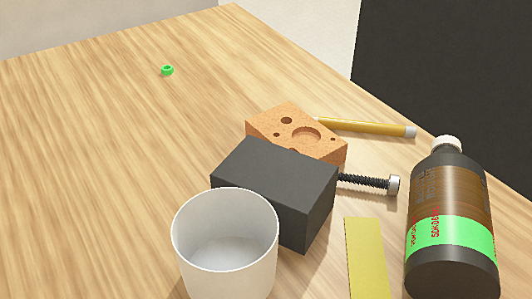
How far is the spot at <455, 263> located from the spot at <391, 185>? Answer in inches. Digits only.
5.2

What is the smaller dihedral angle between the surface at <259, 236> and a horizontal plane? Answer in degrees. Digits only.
87

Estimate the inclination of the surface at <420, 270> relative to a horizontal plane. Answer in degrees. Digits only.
90

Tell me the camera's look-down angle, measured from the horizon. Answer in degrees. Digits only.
41

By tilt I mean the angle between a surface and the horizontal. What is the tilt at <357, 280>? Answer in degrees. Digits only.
0

